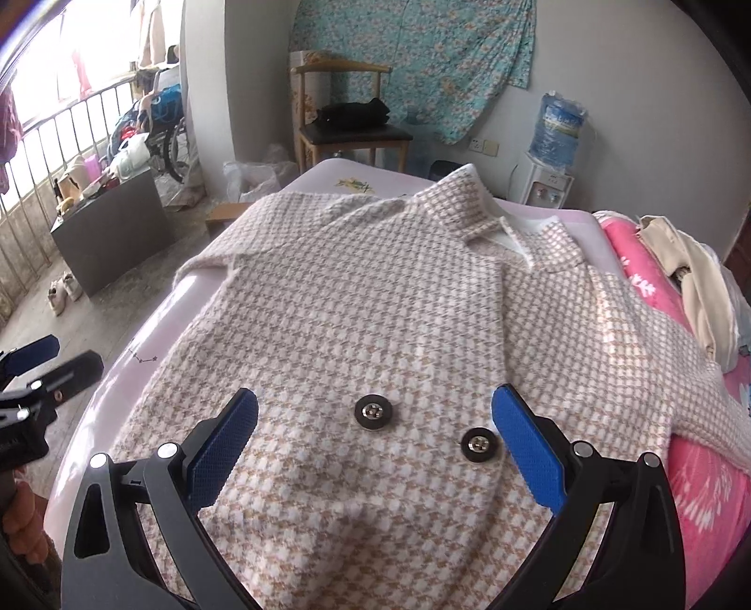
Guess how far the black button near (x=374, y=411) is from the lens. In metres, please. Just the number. 0.205
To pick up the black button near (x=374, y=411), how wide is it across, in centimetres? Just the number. 2.8
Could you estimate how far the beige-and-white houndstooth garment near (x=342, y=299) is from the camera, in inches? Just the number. 10.9
